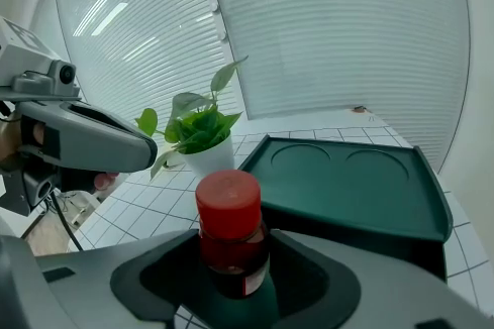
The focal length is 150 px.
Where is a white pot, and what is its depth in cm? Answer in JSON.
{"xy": [217, 157], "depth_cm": 26.6}
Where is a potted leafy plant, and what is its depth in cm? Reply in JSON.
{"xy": [193, 122], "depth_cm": 23.6}
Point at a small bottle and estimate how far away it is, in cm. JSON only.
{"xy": [228, 198], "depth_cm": 7.6}
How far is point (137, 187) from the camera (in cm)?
38.5
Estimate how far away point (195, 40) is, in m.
0.495
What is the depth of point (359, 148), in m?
0.183
